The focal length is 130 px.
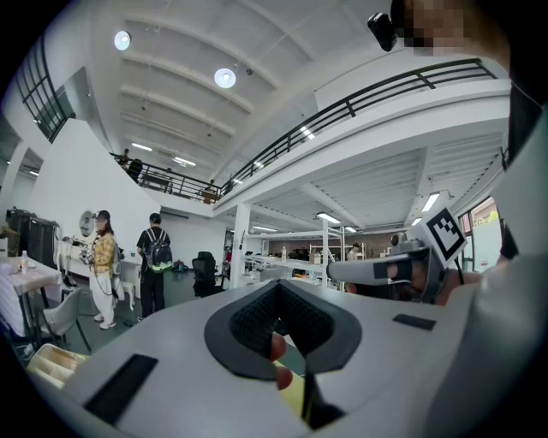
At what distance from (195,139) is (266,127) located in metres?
4.23

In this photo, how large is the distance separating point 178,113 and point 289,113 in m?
4.74

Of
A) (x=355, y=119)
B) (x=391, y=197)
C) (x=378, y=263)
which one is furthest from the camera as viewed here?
(x=391, y=197)

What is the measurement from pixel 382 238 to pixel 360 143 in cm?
556.9

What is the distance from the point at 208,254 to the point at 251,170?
94.58 inches

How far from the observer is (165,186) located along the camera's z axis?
397.5 centimetres

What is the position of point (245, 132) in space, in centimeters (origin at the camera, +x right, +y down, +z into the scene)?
(-119.0, -324.7, 441.9)

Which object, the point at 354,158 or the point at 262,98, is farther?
the point at 262,98

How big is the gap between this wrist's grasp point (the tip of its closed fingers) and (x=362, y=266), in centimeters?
10.1

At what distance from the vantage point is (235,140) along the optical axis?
5.01 m

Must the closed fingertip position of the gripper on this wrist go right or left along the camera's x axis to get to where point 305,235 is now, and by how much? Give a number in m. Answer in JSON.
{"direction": "right", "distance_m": 0.369}

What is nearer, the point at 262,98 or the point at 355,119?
the point at 355,119

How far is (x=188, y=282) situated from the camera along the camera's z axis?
348.8 cm

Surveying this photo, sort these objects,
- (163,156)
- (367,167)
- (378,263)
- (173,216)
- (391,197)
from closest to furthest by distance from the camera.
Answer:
(378,263) < (367,167) < (391,197) < (173,216) < (163,156)

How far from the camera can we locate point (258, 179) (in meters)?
2.52

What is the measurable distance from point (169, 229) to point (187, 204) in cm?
157.9

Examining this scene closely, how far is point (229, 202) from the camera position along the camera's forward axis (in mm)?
3675

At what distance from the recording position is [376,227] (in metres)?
5.13

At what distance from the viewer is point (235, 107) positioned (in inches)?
163.61

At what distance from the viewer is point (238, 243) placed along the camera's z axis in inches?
111.45

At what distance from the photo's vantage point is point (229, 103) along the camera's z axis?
156.18 inches

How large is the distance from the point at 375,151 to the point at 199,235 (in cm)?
634.3

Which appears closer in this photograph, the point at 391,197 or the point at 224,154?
the point at 391,197

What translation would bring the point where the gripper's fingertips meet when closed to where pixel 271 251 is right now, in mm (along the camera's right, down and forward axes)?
(-225, 1727, 6288)

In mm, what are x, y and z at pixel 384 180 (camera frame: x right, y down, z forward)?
(2091, -682, 2038)

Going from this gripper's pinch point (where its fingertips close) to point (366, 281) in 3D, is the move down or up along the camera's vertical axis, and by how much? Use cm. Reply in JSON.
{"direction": "down", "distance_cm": 2.3}

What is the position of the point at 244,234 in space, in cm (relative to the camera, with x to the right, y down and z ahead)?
(-72.2, 43.1, 288.1)
